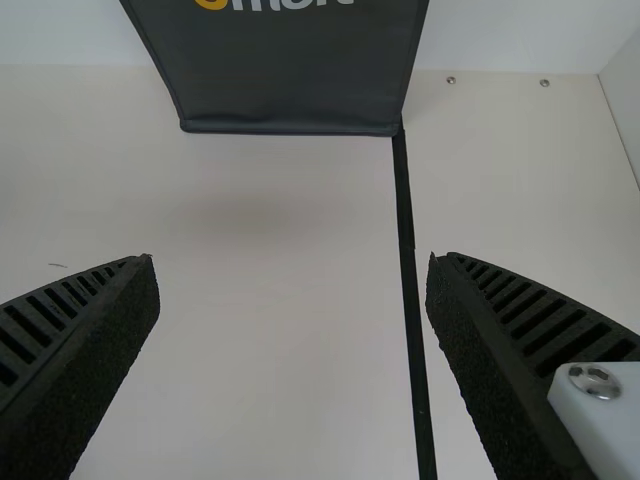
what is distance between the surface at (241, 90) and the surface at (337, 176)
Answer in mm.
157 millimetres
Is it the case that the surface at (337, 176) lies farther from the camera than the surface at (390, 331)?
yes
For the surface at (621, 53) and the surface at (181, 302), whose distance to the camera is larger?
the surface at (621, 53)
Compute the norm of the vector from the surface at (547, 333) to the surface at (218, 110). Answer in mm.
494 millimetres
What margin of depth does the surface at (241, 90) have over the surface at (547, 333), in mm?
392 millimetres
